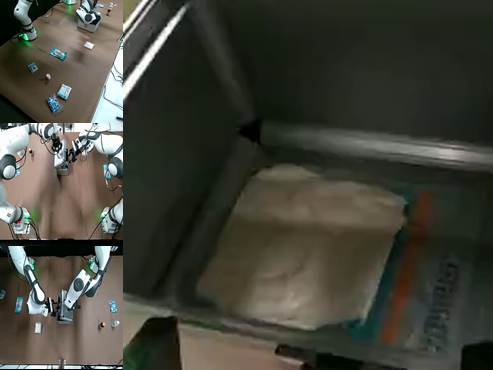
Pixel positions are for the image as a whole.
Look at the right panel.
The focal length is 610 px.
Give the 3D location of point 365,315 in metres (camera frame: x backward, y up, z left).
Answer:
(-0.279, -0.057, -0.026)

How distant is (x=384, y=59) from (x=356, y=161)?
2.65 inches

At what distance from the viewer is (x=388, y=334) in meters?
0.272

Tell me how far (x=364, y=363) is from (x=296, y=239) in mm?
162

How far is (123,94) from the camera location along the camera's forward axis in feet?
0.791

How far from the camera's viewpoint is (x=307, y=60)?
29.7 centimetres

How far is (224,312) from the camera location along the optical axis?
29.2cm

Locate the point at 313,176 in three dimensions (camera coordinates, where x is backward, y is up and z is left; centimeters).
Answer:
(-32.8, 0.5, -0.4)

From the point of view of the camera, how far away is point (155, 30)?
26.2 cm

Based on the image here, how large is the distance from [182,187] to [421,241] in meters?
0.116

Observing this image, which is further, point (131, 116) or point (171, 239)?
point (171, 239)

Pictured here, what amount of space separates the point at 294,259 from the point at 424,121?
94 mm

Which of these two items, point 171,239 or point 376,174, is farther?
point 376,174

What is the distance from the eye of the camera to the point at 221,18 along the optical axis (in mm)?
291

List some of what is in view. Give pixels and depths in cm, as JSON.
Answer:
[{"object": "pale packet", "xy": [308, 259], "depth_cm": 29.9}]

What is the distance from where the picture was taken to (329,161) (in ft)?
1.091

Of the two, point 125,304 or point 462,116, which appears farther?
point 462,116

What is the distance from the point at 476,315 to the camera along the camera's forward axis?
0.268 metres
